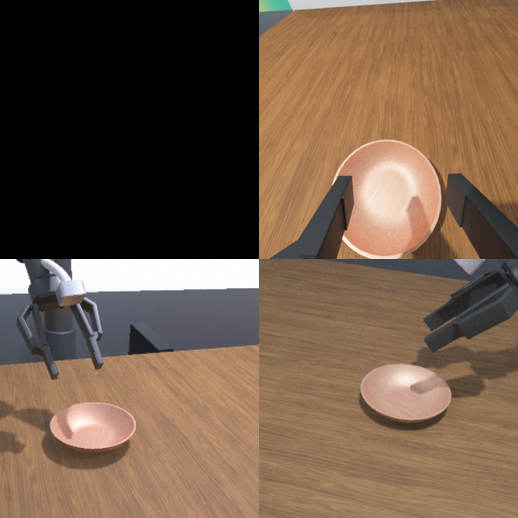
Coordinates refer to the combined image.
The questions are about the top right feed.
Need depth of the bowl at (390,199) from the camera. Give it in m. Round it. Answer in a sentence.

From where the picture was taken, the bowl at (390,199) is about 0.19 m away.

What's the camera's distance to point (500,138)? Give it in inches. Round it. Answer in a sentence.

The camera sees point (500,138) at a depth of 9 in.

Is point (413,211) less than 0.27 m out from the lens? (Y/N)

Y

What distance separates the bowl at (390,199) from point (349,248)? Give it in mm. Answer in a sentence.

The distance of the bowl at (390,199) from point (349,248) is about 72 mm.

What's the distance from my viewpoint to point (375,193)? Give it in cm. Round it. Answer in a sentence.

The depth of point (375,193) is 20 cm.

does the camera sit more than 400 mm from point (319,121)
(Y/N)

N

